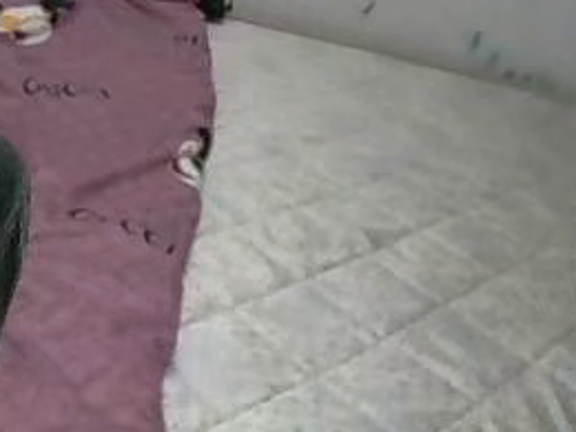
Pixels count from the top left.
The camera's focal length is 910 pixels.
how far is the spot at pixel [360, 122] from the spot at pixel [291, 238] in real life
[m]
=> About 0.317 meters.
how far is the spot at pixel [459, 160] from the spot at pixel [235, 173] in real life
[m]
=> About 0.326 meters.
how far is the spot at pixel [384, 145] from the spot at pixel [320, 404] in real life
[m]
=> About 0.488 meters.
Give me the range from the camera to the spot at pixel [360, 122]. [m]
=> About 1.136 meters.
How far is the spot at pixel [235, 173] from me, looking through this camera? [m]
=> About 0.943 meters.
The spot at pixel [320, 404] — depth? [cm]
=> About 68.3 centimeters.
